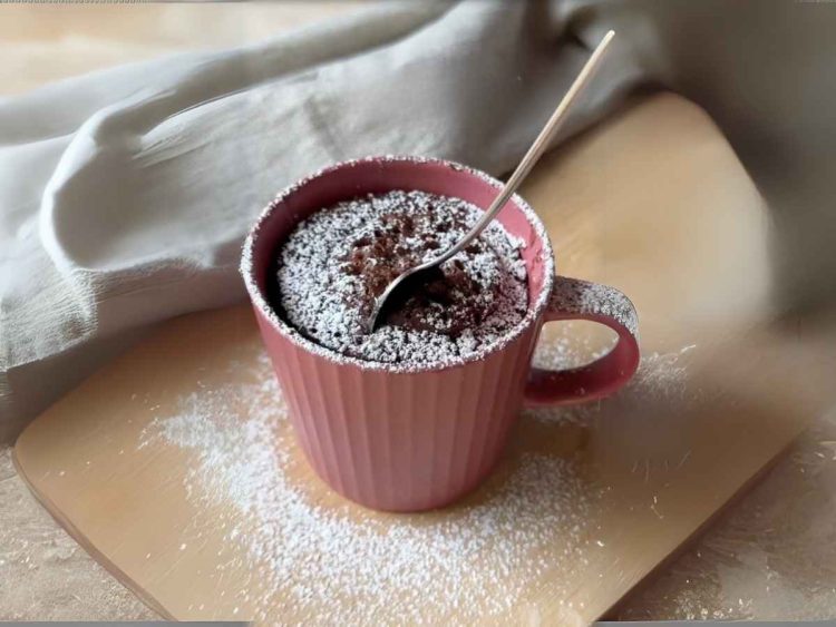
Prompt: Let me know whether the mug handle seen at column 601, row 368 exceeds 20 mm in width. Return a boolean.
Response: true

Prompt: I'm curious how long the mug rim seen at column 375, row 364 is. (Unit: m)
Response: 0.088 m

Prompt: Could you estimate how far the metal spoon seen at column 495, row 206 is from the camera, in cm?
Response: 36.7 cm

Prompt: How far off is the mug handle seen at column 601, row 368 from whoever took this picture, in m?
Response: 0.412 m

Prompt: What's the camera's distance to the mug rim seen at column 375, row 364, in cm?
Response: 34.8 cm

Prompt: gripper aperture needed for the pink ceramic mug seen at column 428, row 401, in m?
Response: 0.103 m

